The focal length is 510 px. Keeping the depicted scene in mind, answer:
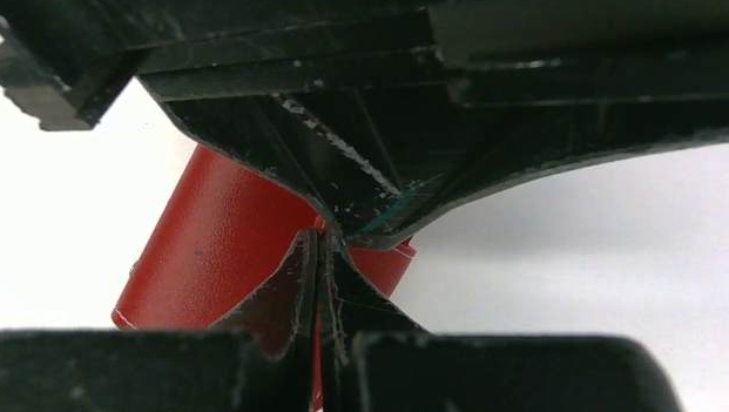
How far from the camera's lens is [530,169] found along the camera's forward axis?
0.246 ft

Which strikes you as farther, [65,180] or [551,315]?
[551,315]

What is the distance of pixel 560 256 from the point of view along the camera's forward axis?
0.21 m

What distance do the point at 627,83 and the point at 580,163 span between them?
0.03 meters

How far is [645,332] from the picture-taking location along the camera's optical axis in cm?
22.3

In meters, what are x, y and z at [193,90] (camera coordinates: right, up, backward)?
(-0.024, 0.016, -0.069)

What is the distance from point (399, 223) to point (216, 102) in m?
0.05

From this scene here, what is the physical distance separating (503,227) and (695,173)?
0.282ft

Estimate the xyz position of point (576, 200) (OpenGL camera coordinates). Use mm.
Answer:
(82, 3, -203)

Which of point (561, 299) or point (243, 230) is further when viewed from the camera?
point (561, 299)

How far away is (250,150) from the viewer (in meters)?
0.09

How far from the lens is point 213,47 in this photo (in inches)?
2.37

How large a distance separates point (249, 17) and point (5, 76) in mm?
28

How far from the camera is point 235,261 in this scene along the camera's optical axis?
0.501 feet

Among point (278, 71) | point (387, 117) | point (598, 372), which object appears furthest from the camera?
point (387, 117)

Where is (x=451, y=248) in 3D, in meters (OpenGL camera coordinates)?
(0.032, -0.015, -0.193)

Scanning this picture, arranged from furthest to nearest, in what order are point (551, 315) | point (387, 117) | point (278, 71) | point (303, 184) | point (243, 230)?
1. point (551, 315)
2. point (243, 230)
3. point (303, 184)
4. point (387, 117)
5. point (278, 71)

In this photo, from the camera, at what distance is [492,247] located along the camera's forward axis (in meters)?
0.20

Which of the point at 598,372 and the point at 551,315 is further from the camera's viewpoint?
the point at 551,315

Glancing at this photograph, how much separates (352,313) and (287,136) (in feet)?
0.12

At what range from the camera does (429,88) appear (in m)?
0.08

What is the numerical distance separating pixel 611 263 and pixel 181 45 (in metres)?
0.20

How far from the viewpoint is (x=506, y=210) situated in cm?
19.7
